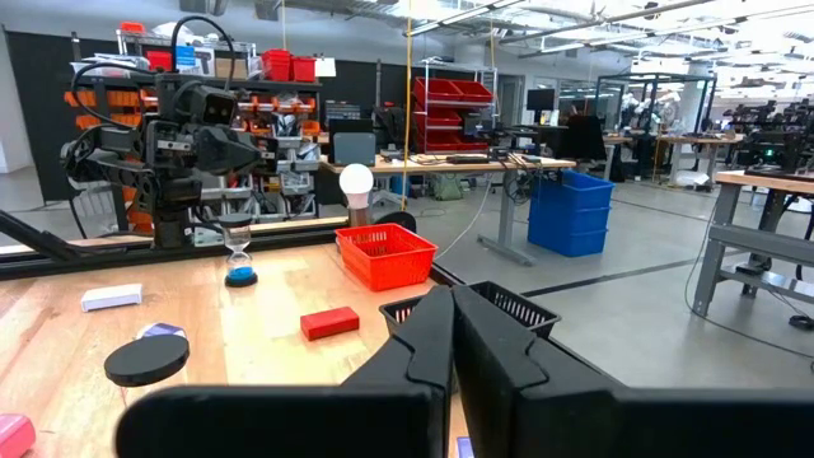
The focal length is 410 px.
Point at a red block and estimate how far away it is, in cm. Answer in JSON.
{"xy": [321, 325], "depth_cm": 46.5}
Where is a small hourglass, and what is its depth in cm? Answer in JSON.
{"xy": [242, 277], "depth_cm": 59.0}
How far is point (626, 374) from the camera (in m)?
1.753
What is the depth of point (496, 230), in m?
3.710
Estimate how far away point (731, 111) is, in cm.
513.8
